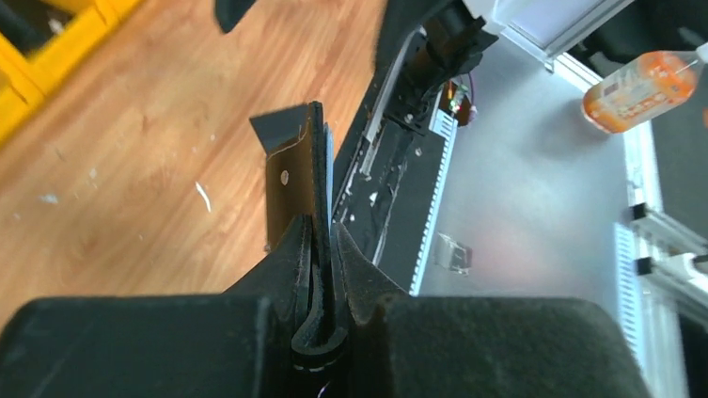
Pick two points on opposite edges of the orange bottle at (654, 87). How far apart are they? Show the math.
Physical size ≈ 10.5 cm
Opposite edges: (639, 56), (666, 110)
Size in the image = √((666 - 639)² + (110 - 56)²) = 60 px
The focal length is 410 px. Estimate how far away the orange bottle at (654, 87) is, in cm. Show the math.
Depth = focal length · physical size / size in the image = 410 · 10.5 / 60 = 71.8 cm
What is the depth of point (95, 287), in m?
0.352
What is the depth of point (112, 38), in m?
0.455
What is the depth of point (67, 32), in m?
0.388
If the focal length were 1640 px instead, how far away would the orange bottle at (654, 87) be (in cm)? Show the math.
Depth = focal length · physical size / size in the image = 1640 · 10.5 / 60 = 287.0 cm
